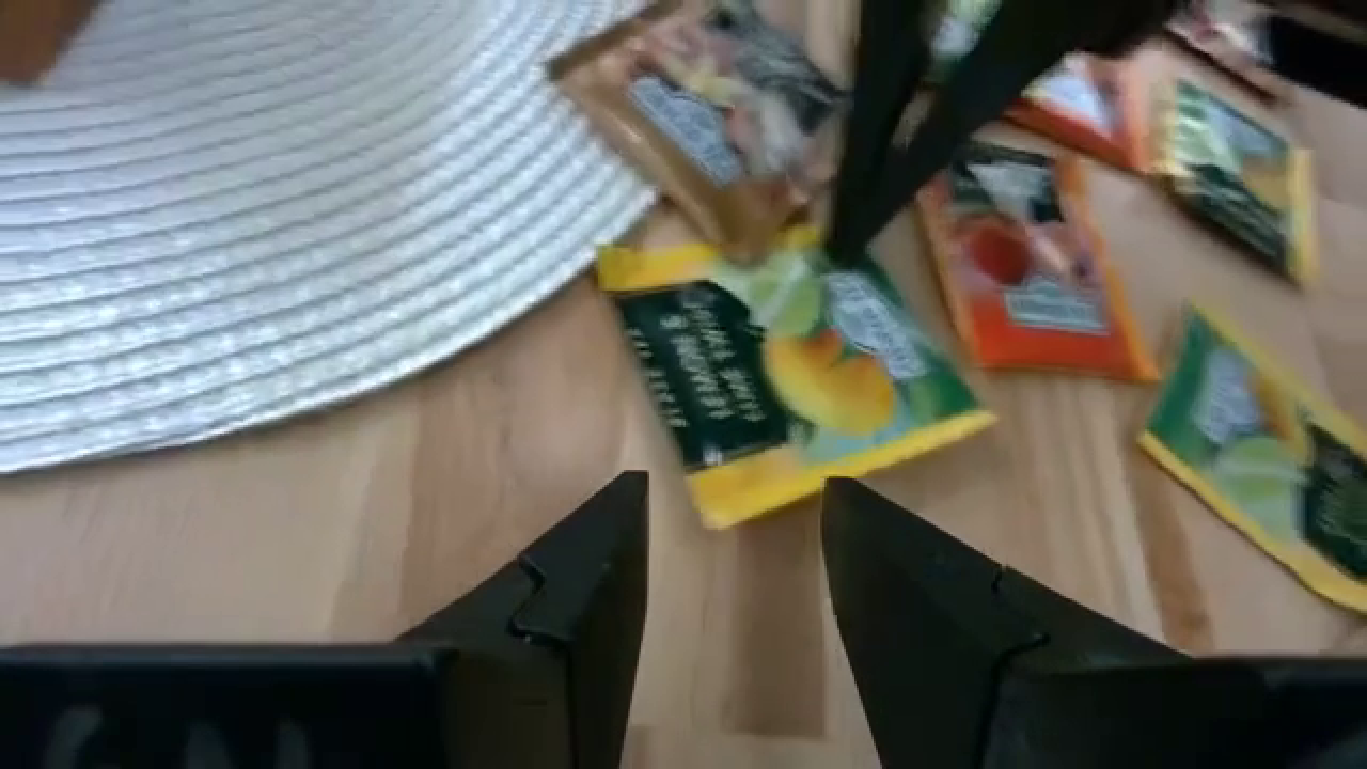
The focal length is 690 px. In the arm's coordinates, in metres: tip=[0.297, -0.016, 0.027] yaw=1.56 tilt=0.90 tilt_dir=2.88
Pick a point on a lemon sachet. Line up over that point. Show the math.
Lemon sachet: at (791, 377)
Going straight down, the gripper lands at: (699, 558)
Offset right in the image ≈ 0.020 m
Offset up in the image ≈ 0.040 m
Image right, in the arm's axes = (cos(yaw), sin(yaw)) = (cos(1.56), sin(1.56)) = (0.011, 1.000)
Image up, in the arm's axes = (-sin(yaw), cos(yaw)) = (-1.000, 0.011)
Move = offset right × image right + offset up × image up = 0.020 × (0.011, 1.000) + 0.040 × (-1.000, 0.011) = (-0.040, 0.020) m
Goal = tip + move = (0.297, -0.016) + (-0.040, 0.020) = (0.257, 0.004) m
Distance to move = √((-0.040)² + 0.020²) = 0.045 m
Lined up already (within 0.02 m)? 0.045 ≥ 0.02, so no
